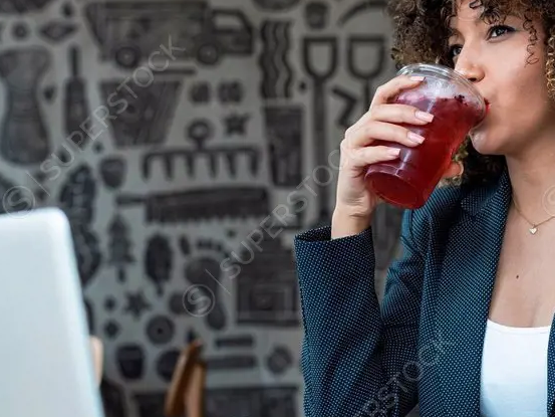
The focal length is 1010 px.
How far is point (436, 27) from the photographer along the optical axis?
5.58 feet

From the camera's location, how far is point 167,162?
405 centimetres

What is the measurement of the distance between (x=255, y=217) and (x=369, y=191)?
2691 mm

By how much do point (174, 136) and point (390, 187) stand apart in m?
2.79

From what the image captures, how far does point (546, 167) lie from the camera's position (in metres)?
1.51

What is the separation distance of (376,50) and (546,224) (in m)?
2.75

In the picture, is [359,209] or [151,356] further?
[151,356]

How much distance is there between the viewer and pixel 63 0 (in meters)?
4.05

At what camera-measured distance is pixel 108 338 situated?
158 inches

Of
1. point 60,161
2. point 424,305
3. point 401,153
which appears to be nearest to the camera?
point 401,153

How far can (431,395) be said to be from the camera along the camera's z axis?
142cm

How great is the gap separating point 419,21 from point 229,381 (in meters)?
2.60

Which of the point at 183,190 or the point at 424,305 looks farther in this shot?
the point at 183,190

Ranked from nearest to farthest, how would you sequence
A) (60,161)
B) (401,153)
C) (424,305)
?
(401,153), (424,305), (60,161)

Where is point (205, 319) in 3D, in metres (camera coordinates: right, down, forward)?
(-0.29, 0.44, 4.04)

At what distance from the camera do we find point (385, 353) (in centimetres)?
151

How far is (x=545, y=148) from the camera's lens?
151cm

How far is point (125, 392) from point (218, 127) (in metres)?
1.11

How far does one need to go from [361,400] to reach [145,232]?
2.70 metres

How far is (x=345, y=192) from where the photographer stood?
55.3 inches

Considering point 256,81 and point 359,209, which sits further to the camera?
point 256,81

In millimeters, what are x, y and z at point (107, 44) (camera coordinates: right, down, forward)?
(-659, -638, 4051)

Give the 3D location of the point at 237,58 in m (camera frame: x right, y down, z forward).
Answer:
(-0.16, -0.60, 4.12)
